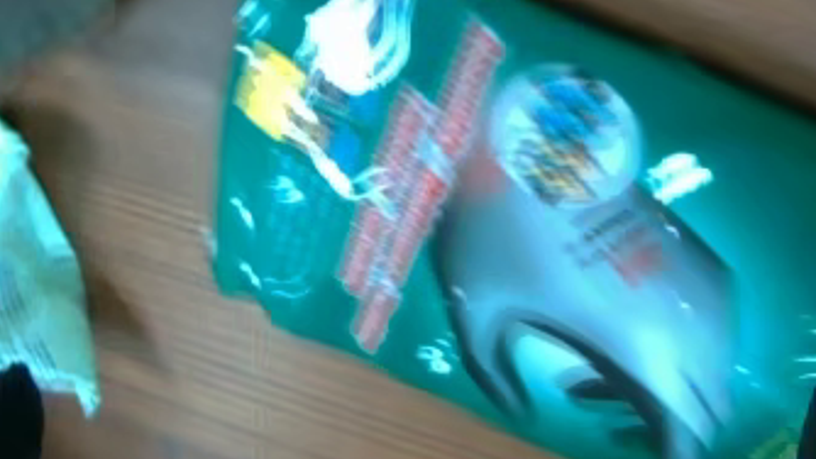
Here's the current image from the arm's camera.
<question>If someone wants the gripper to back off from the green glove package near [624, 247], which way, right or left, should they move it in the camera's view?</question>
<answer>Left</answer>
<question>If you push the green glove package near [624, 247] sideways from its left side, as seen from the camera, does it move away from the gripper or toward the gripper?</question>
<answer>Away from the gripper</answer>
